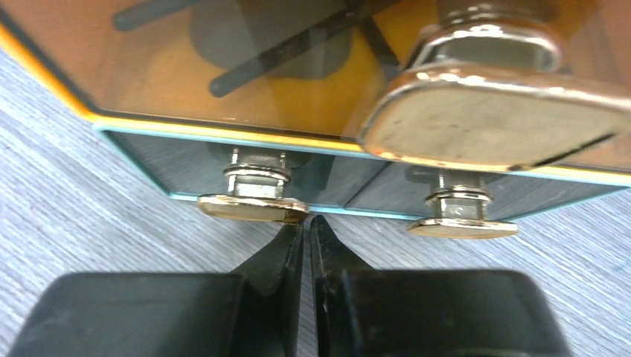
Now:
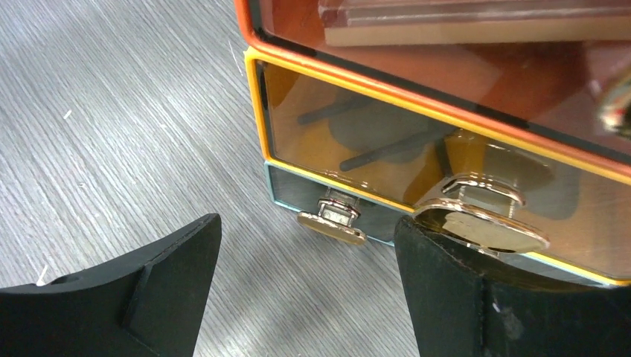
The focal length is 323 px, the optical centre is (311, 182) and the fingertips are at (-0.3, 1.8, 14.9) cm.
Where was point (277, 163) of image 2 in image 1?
[117, 124]
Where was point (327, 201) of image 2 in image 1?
[236, 170]
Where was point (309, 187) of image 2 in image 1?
[201, 154]
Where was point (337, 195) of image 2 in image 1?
[250, 160]
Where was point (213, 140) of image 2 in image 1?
[60, 131]
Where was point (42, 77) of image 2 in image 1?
out of view
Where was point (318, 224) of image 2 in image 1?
[235, 207]
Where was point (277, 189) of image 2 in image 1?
[161, 174]
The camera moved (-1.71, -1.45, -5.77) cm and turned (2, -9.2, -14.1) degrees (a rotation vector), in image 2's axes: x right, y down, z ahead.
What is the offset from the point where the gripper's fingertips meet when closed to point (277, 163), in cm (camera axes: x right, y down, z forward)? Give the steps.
Same point in image 1: (117, 124)
Lens distortion: small
Without the rotation = (117, 124) rotated by (-2, 9.2, 14.1) degrees = (199, 104)
Parallax in x = 199 - 277 = -78 px
Pixels from centre = 199 - 311 = -112 px
Depth = (focal length * move right - pixels from centre * move ahead) / parallax = (323 * (-1.71) - (-112) * (-5.77)) / (-78) = (-552.33 - 646.24) / (-78) = -1198.57 / (-78) = 15.4 cm
Right of the camera = (x - centre x) * depth / focal length = (277 - 311) * 15.4 / 323 = -1.6 cm
Down from the camera = (y - centre y) * depth / focal length = (163 - 182) * 15.4 / 323 = -0.9 cm
Offset = (right, down, depth) - fingertips = (-1.6, -0.9, 15.4) - (-0.3, 1.8, 14.9) = (-1.3, -2.7, 0.5) cm
Between the fingers? no
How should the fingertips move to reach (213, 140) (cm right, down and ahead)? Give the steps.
Same point in image 1: (60, 131)
Lens distortion: small
Without the rotation = (60, 131) rotated by (-2, 9.2, 14.1) degrees = (151, 99)
Parallax in x = 151 - 213 = -62 px
Pixels from centre = 151 - 311 = -160 px
Depth = (focal length * move right - pixels from centre * move ahead) / parallax = (323 * (-1.71) - (-160) * (-5.77)) / (-62) = (-552.33 - 923.2) / (-62) = -1475.53 / (-62) = 23.8 cm
Right of the camera = (x - centre x) * depth / focal length = (213 - 311) * 23.8 / 323 = -7.2 cm
Down from the camera = (y - centre y) * depth / focal length = (140 - 182) * 23.8 / 323 = -3.1 cm
Offset = (right, down, depth) - fingertips = (-7.2, -3.1, 23.8) - (-0.3, 1.8, 14.9) = (-6.9, -4.9, 8.9) cm
Between the fingers? no
